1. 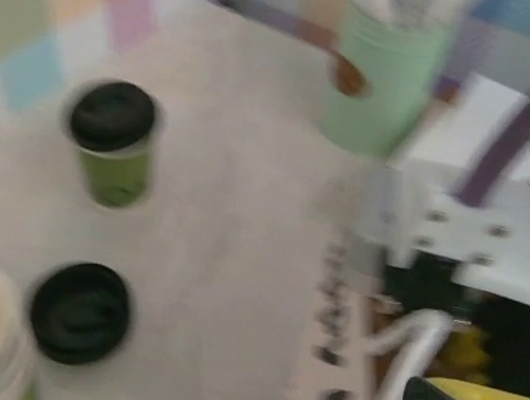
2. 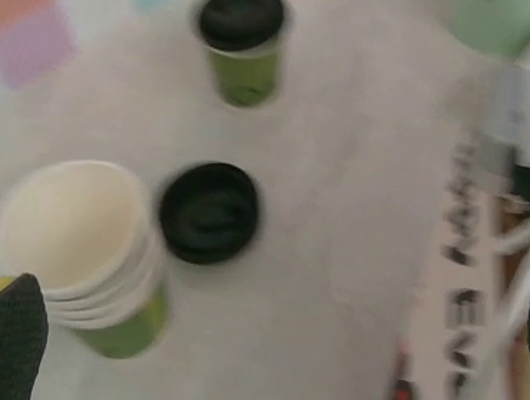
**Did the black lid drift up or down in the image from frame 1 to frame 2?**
Up

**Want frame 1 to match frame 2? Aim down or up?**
Down

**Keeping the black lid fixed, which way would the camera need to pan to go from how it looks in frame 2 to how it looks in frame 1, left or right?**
Right

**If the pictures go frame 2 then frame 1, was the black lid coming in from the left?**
No

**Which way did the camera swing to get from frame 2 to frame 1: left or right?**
Right

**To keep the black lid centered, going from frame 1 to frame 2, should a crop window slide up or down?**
Up

